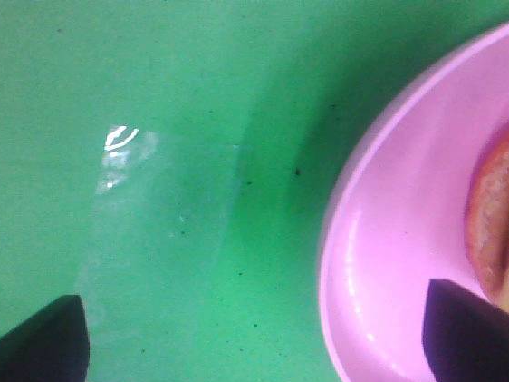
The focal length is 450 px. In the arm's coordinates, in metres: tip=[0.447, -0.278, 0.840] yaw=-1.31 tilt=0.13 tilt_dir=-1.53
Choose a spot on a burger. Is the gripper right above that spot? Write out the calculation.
Burger: at (501, 219)
Where the gripper would land: (218, 196)
Gap right in the image ≈ 0.121 m
Gap up in the image ≈ -0.007 m
Image right, in the arm's axes = (cos(yaw), sin(yaw)) = (cos(-1.31), sin(-1.31)) = (0.258, -0.966)
Image up, in the arm's axes = (-sin(yaw), cos(yaw)) = (0.966, 0.258)
Move = gap right * image right + gap up * image up = 0.121 * (0.258, -0.966) + (-0.007) * (0.966, 0.258) = (0.024, -0.119) m
Target = tip + move = (0.447, -0.278) + (0.024, -0.119) = (0.471, -0.397) m
Length of the move = sqrt(0.024^2 + (-0.119)^2) = 0.121 m
Lined up (within 0.02 m)? 0.121 >= 0.02, so no
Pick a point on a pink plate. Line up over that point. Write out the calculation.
Pink plate: at (383, 272)
Where the gripper would land: (218, 196)
Gap right in the image ≈ 0.076 m
Gap up in the image ≈ -0.037 m
Image right, in the arm's axes = (cos(yaw), sin(yaw)) = (cos(-1.31), sin(-1.31)) = (0.258, -0.966)
Image up, in the arm's axes = (-sin(yaw), cos(yaw)) = (0.966, 0.258)
Move = gap right * image right + gap up * image up = 0.076 * (0.258, -0.966) + (-0.037) * (0.966, 0.258) = (-0.016, -0.083) m
Target = tip + move = (0.447, -0.278) + (-0.016, -0.083) = (0.431, -0.361) m
Length of the move = sqrt((-0.016)^2 + (-0.083)^2) = 0.085 m
Lined up before moving (within 0.02 m)? 0.085 >= 0.02, so no
